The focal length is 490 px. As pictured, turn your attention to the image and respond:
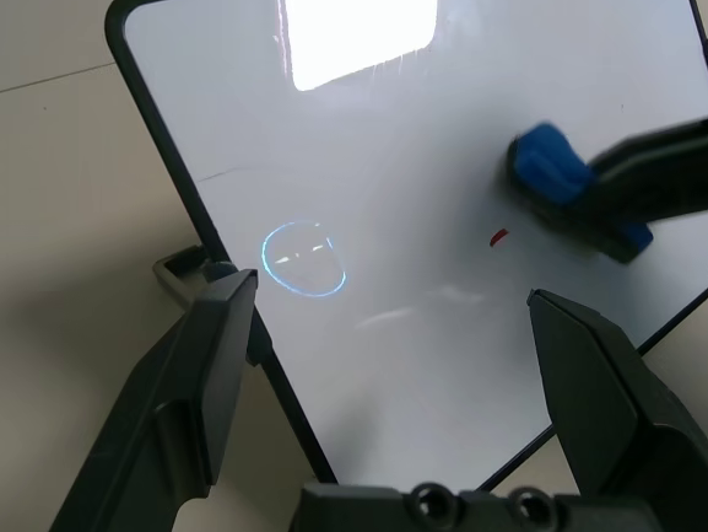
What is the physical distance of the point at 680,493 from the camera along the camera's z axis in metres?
0.073

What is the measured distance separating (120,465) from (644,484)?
0.271 ft

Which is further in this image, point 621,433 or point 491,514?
point 621,433

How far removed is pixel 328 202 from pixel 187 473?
0.098 meters

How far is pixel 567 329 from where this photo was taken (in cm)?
10.3

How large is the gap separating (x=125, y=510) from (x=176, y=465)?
1.5cm

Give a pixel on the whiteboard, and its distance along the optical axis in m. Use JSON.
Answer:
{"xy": [366, 186], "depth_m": 0.167}

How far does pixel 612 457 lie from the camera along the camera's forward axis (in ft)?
0.270

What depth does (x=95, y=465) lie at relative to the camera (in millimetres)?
66

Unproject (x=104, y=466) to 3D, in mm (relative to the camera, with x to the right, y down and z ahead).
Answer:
(-34, 28, 66)

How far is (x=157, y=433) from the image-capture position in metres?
0.075

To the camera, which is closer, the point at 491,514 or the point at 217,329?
the point at 491,514

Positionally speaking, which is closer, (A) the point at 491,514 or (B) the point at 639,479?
(A) the point at 491,514

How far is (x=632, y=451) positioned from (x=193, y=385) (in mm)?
73

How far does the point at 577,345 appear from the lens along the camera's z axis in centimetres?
9.8

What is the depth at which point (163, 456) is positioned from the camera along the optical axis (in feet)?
0.253

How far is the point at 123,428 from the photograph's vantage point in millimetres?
72

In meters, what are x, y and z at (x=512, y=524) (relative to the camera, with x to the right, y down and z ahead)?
(0.018, 0.030, 0.056)
